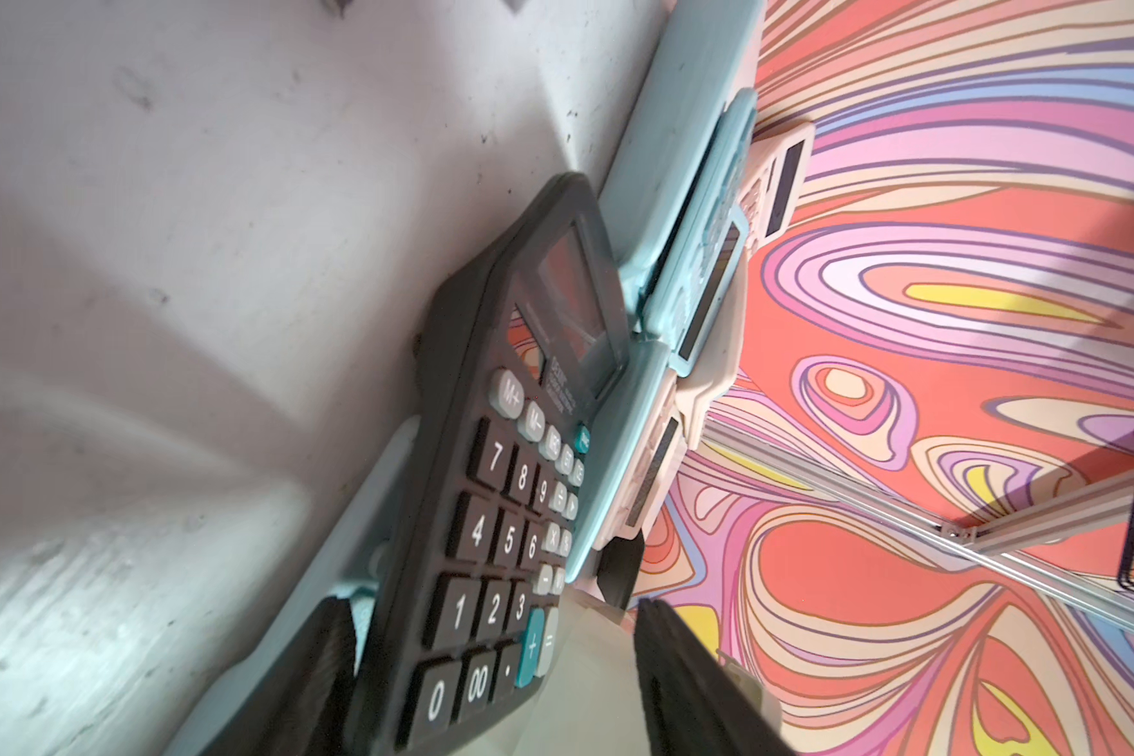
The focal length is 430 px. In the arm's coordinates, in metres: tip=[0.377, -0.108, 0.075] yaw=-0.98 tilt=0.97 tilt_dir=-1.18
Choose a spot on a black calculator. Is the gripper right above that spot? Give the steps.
Black calculator: at (523, 349)
Spot straight below the gripper: (457, 577)
Error right in the picture ≈ 0.046 m
Error up in the picture ≈ 0.031 m
Picture right, in the arm's axes = (cos(yaw), sin(yaw)) = (cos(-0.98), sin(-0.98)) = (0.557, -0.830)
Picture up, in the arm's axes = (-sin(yaw), cos(yaw)) = (0.830, 0.557)
Move = error right · picture right + error up · picture up = 0.046 · (0.557, -0.830) + 0.031 · (0.830, 0.557) = (0.051, -0.021) m
Target = tip + move = (0.377, -0.108) + (0.051, -0.021) = (0.428, -0.129) m
Length of the move = √(0.051² + (-0.021)²) = 0.055 m
Lined up (within 0.02 m)? 0.055 ≥ 0.02, so no
